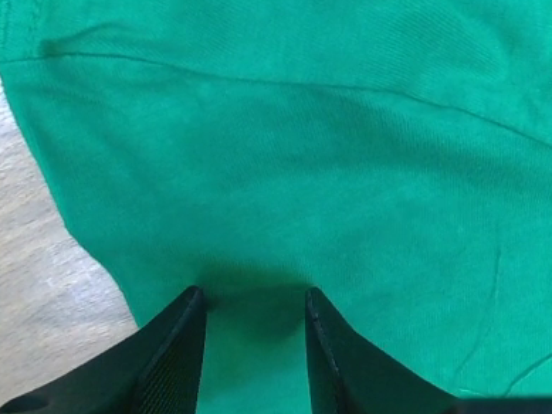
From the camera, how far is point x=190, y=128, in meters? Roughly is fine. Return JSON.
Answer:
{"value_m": 0.13}
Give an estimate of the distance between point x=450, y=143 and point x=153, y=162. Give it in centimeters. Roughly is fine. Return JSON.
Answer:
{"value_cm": 7}
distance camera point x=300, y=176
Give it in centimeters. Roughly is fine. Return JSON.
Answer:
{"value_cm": 14}
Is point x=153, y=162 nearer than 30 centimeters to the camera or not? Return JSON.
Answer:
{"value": true}
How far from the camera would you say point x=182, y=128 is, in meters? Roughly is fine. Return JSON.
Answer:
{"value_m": 0.13}
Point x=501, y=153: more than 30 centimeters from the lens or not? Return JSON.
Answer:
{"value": false}
